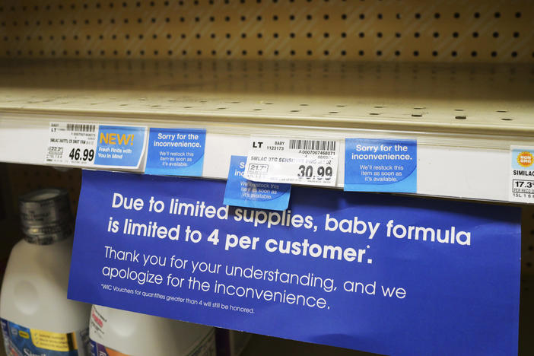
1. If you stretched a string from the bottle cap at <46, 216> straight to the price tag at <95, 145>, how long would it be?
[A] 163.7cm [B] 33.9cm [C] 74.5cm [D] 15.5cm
[D]
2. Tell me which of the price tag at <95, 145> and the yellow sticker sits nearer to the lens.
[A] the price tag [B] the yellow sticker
[A]
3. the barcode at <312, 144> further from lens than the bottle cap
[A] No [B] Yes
[A]
